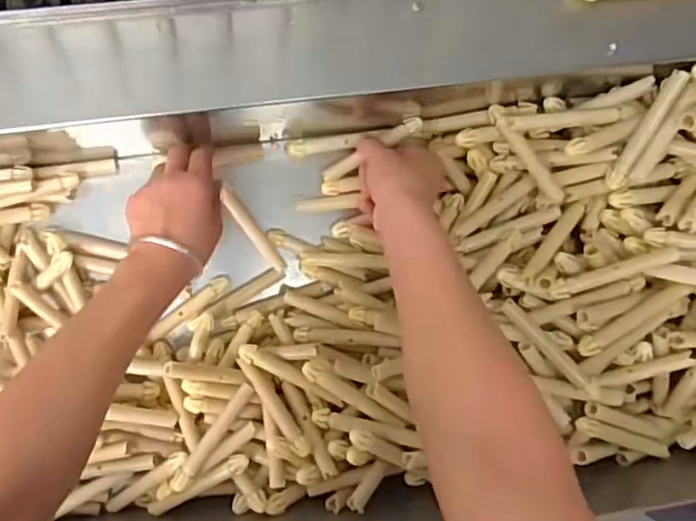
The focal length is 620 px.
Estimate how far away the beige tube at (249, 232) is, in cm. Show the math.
Endpoints: (221, 188), (285, 274)
Physical size ≈ 10.8 cm
Apparent size = √((285 - 221)² + (274 - 188)²) = 107 px
Distance from the camera = focal length × physical size / apparent size = 620 × 10.8 / 107 = 62.6 cm
